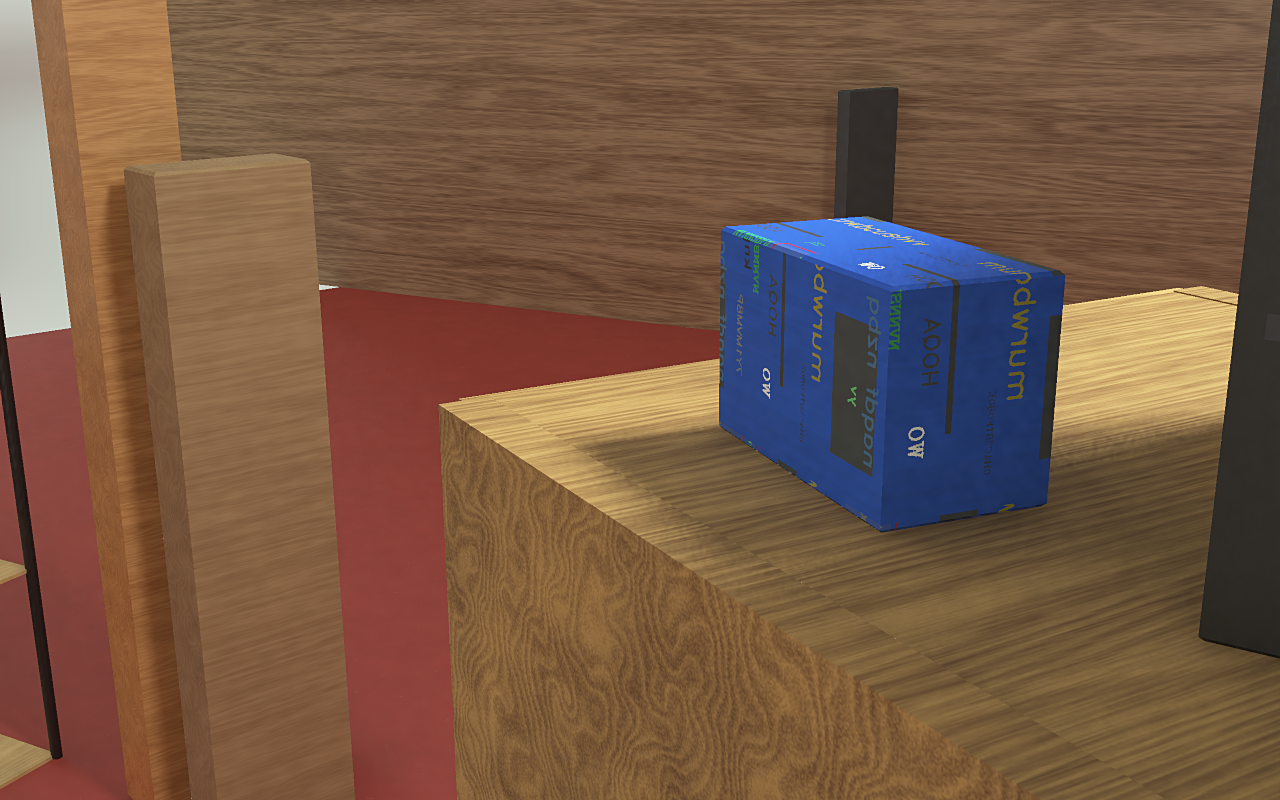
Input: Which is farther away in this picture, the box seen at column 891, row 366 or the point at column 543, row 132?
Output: the point at column 543, row 132
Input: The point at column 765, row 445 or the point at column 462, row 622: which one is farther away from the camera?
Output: the point at column 462, row 622
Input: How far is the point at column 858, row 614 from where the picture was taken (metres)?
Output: approximately 0.225 meters
